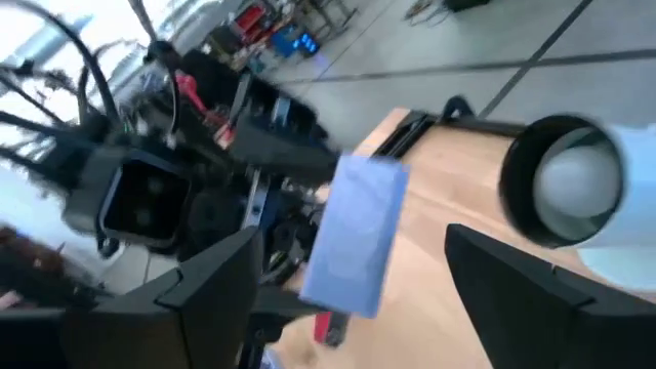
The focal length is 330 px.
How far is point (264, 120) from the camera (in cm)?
19.7
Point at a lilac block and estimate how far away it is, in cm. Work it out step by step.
Position in the image: (359, 235)
Opposite edges: (320, 223), (393, 242)
Apparent span = sqrt((393 - 320)^2 + (242 - 223)^2) = 75 px
True span ≈ 2.8 cm
Depth = focal length * true span / apparent span = 330 * 2.8 / 75 = 12.3 cm
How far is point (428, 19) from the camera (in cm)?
367.7
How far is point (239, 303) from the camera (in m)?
0.087
